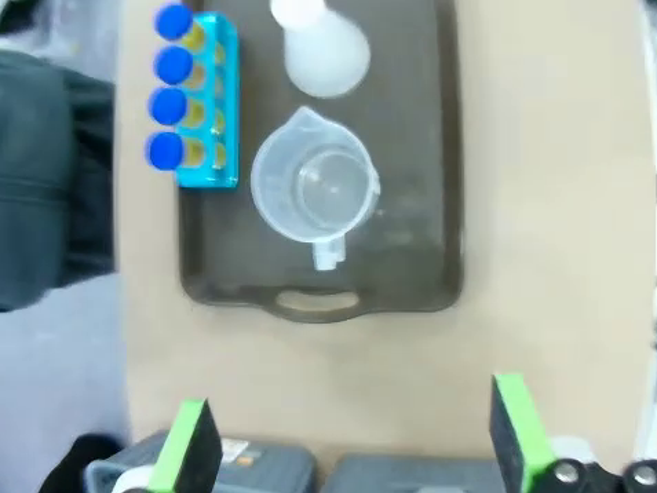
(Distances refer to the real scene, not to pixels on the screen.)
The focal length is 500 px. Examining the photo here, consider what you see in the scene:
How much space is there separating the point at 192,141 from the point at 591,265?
41.0cm

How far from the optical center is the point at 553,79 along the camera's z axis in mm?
456

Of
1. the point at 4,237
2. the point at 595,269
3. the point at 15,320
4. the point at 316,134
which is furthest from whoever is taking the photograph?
the point at 15,320

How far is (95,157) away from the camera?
2.229 ft

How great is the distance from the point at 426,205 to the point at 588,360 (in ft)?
0.774

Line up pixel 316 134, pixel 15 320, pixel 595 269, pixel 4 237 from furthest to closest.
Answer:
pixel 15 320 → pixel 4 237 → pixel 595 269 → pixel 316 134

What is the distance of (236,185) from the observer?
0.510 meters

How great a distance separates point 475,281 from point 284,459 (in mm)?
266

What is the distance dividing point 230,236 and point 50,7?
58.95 inches

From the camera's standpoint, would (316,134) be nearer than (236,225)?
Yes

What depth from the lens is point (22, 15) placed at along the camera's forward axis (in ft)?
4.312

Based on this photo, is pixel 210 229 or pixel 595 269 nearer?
pixel 595 269

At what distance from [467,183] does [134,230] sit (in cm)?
36.7

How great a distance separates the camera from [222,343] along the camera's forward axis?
532 mm

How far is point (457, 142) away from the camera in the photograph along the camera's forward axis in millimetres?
446

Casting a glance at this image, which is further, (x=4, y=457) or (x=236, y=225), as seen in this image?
(x=4, y=457)

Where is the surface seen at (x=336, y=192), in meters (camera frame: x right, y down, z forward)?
(0.008, -0.054, 0.496)

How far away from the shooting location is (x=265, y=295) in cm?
50.5

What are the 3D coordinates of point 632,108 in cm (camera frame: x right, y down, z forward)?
(31.9, -14.6, 44.2)

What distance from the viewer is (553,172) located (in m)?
0.463

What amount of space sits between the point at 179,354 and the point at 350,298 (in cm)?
20.8

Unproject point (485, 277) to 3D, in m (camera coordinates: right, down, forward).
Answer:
(0.156, 0.030, 0.480)

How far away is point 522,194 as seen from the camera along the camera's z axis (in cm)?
46.9
